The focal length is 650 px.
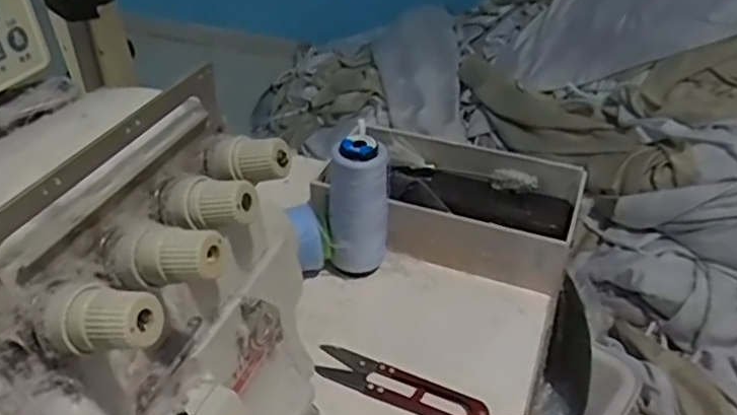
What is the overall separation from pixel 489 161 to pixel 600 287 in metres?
0.89

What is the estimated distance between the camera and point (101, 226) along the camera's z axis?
0.752 feet

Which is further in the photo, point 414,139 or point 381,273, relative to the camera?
point 414,139

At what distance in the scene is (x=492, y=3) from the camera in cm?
186.5

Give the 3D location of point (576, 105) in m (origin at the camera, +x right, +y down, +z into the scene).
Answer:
(0.488, -0.241, 1.534)

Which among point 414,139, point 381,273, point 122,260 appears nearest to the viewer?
point 122,260

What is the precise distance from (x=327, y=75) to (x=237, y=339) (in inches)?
69.93

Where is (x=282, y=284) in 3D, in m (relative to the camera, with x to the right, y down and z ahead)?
(-0.047, 0.042, 0.353)

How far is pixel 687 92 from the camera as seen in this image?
1.38m

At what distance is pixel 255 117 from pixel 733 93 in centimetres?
140.6

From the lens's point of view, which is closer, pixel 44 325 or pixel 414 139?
pixel 44 325

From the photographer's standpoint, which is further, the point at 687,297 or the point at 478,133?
the point at 478,133

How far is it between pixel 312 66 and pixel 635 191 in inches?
45.20

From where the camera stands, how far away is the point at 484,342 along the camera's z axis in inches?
18.17

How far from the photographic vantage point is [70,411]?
21.1 centimetres

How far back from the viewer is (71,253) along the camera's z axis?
0.718 ft

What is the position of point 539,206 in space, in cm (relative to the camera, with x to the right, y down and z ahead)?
(14.3, -0.1, 54.5)

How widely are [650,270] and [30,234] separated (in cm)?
130.0

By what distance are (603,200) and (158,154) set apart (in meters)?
1.30

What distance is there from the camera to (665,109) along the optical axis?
4.467 ft

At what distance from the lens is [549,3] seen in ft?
5.72

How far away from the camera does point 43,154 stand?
0.26 meters

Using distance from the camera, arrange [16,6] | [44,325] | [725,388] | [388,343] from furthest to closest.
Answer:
[725,388]
[388,343]
[16,6]
[44,325]
